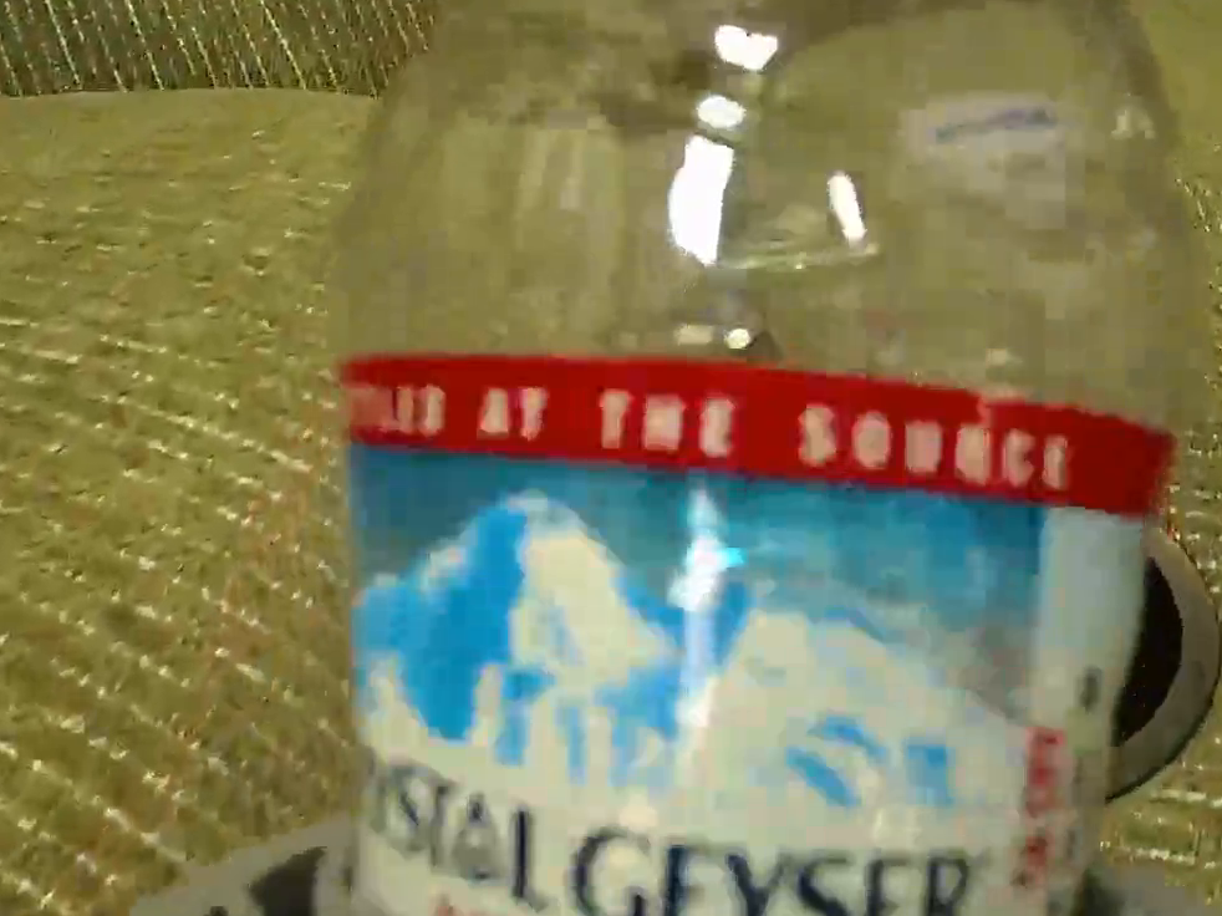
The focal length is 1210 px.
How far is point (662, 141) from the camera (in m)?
0.082
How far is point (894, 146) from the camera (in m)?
0.082
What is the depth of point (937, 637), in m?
0.073
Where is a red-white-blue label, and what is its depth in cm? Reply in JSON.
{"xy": [709, 682], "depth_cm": 7.1}
